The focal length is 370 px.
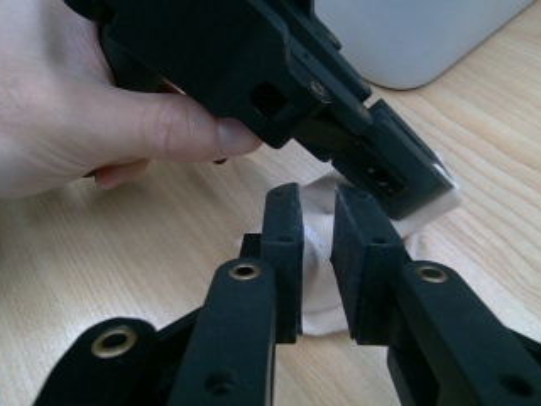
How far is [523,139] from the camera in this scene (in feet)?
0.632

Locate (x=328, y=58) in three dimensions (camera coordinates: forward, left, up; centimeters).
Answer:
(12.7, -2.0, 5.0)

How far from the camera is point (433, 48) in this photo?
191mm

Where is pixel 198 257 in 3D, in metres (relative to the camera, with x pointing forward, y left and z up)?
(0.171, 0.033, -0.025)

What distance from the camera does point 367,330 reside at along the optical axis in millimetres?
75

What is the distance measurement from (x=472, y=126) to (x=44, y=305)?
23.3 centimetres

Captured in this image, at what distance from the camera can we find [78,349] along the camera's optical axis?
53 millimetres

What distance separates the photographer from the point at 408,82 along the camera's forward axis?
0.208 m

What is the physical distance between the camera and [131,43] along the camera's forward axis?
91mm

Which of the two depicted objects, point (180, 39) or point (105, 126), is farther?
point (105, 126)

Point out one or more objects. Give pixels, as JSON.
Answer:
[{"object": "cloth", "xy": [315, 293]}]

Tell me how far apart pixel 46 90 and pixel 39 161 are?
0.024m

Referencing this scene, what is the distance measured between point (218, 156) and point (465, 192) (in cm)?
13.0

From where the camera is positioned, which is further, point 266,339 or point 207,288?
point 207,288

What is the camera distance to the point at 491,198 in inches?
6.88

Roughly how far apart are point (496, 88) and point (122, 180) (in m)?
0.216

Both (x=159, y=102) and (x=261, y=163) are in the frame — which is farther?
(x=261, y=163)

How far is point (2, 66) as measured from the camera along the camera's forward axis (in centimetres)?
11.0
